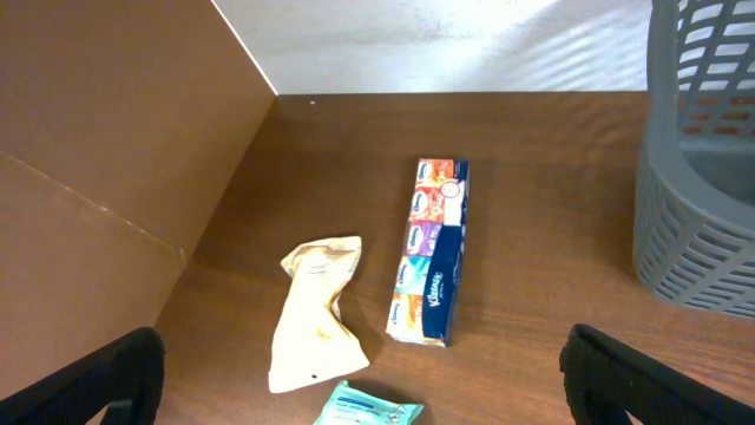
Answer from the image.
* **the teal packet at (352, 406) offset from fingertips (inches; count left and down and forward as positive):** [+1.3, +13.4, +9.5]
* **forward reach from fingertips to the tissue pack at (428, 276) (inches):** 13.2
* **required lateral move for the tissue pack at (428, 276):** right
